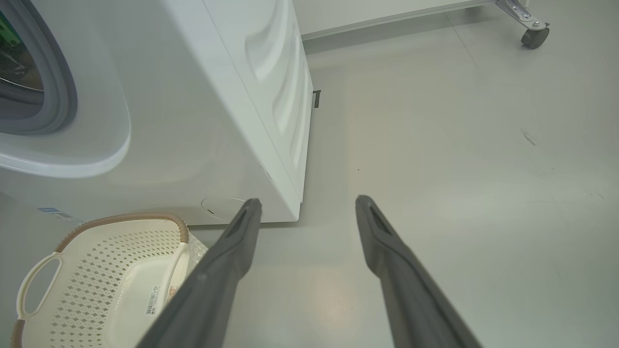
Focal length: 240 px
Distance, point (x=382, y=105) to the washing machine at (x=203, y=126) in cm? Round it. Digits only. 49
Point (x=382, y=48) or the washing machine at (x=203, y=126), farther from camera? point (x=382, y=48)
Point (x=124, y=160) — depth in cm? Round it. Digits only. 33
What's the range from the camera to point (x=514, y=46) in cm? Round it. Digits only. 65
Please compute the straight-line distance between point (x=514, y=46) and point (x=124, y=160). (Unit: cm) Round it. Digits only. 96
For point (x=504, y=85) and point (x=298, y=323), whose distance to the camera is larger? point (x=504, y=85)
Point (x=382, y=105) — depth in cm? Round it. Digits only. 63
